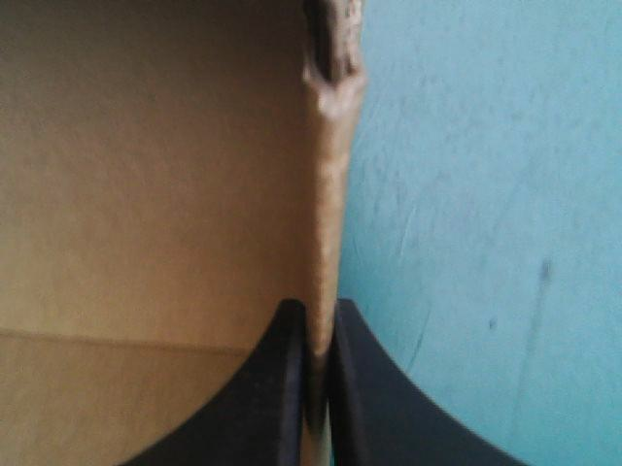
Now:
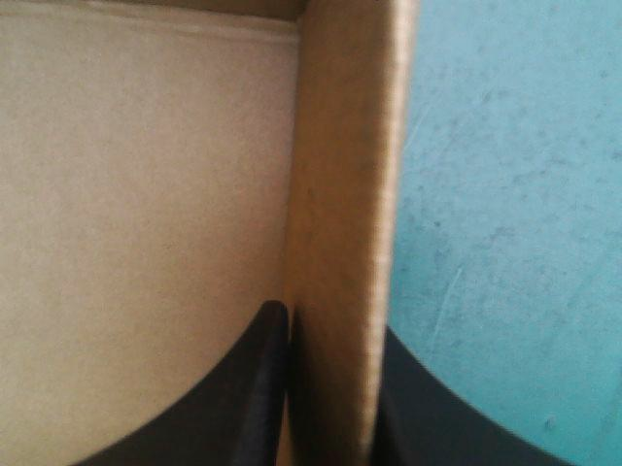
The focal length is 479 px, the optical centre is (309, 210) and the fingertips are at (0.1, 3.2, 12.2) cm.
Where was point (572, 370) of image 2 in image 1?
[503, 279]
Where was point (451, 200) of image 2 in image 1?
[405, 155]
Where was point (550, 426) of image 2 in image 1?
[493, 325]
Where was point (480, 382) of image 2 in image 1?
[437, 293]
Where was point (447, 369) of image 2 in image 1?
[412, 284]
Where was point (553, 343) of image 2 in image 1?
[486, 259]
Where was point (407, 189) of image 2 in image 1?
[375, 151]
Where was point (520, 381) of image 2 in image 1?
[466, 289]
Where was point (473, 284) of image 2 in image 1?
[425, 217]
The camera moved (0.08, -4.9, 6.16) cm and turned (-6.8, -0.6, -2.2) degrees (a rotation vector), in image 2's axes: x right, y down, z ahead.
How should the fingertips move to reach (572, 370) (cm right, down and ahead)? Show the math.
Same point in image 1: (503, 279)
Lens distortion: small
With the camera's turn undone = (503, 279) rotated by (6.8, 0.6, 2.2) degrees = (505, 229)
Disparity in y = 229 - 370 = -141 px
Pixels from centre = 229 - 210 = 19 px
Depth = (focal length * move down - pixels from centre * move ahead) / disparity = (479 * (-4.9) - 19 * 6.16) / (-141) = (-2347.1 - 117.04) / (-141) = -2464.14 / (-141) = 17.5 cm
Right of the camera = (x - centre x) * depth / focal length = (572 - 309) * 17.5 / 479 = 9.6 cm
Down from the camera = (y - centre y) * depth / focal length = (370 - 210) * 17.5 / 479 = 5.8 cm
Offset = (right, down, depth) - fingertips = (9.6, 5.8, 17.5) - (0.1, 3.2, 12.2) = (9.5, 2.6, 5.3) cm
Would the fingertips close on that exact spot? no
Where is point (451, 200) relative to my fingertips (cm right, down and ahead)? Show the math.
Same point in image 1: (405, 155)
Lens distortion: small
With the camera's turn undone = (405, 155) rotated by (6.8, 0.6, 2.2) degrees = (415, 100)
Disparity in y = 100 - 200 = -100 px
Pixels from centre = 100 - 210 = -110 px
Depth = (focal length * move down - pixels from centre * move ahead) / disparity = (479 * (-4.9) - (-110) * 6.16) / (-100) = (-2347.1 - (-677.6)) / (-100) = -1669.5 / (-100) = 16.7 cm
Right of the camera = (x - centre x) * depth / focal length = (451 - 309) * 16.7 / 479 = 5.0 cm
Down from the camera = (y - centre y) * depth / focal length = (200 - 210) * 16.7 / 479 = -0.3 cm
Offset = (right, down, depth) - fingertips = (5.0, -0.3, 16.7) - (0.1, 3.2, 12.2) = (4.9, -3.5, 4.5) cm
Would the fingertips close on that exact spot? no
